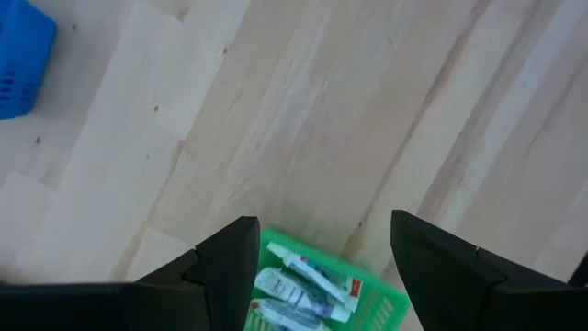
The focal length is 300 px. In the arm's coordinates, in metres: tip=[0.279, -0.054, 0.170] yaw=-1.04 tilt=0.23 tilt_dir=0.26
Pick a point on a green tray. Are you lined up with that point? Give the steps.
Green tray: at (377, 299)
Where the gripper would land: (296, 163)
Offset right in the picture ≈ 0.074 m
Offset up in the picture ≈ -0.123 m
Picture right, in the arm's axes = (cos(yaw), sin(yaw)) = (cos(-1.04), sin(-1.04)) = (0.506, -0.862)
Picture up, in the arm's axes = (-sin(yaw), cos(yaw)) = (0.862, 0.506)
Move = offset right * picture right + offset up * picture up = 0.074 * (0.506, -0.862) + (-0.123) * (0.862, 0.506) = (-0.069, -0.126) m
Target = tip + move = (0.279, -0.054) + (-0.069, -0.126) = (0.210, -0.180) m
Length of the move = sqrt((-0.069)^2 + (-0.126)^2) = 0.144 m
Lined up (within 0.02 m)? 0.144 >= 0.02, so no
